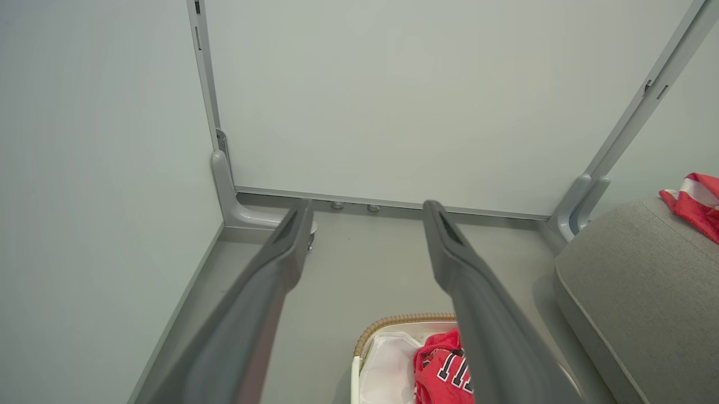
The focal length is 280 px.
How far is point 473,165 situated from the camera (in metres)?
0.707

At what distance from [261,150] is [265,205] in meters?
0.199

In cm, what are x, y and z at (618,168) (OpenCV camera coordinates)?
(72.2, -6.7, 73.1)

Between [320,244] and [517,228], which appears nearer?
[320,244]

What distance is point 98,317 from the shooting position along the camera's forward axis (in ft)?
0.917

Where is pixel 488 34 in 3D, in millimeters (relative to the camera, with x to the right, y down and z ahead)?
(254, -313, 528)

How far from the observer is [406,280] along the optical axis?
0.658 m

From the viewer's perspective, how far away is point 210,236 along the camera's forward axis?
552mm

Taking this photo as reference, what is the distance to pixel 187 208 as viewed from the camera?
45.3 cm

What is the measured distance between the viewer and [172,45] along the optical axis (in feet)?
1.172

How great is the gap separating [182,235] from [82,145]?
0.776ft

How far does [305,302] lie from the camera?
0.576 m

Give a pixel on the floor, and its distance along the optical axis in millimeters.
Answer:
[348,280], 636 millimeters

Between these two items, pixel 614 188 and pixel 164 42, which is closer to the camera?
pixel 164 42

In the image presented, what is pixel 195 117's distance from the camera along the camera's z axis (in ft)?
1.450

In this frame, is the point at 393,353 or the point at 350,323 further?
the point at 350,323

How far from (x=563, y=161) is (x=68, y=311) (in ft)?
3.167

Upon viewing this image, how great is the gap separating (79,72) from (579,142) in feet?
3.050
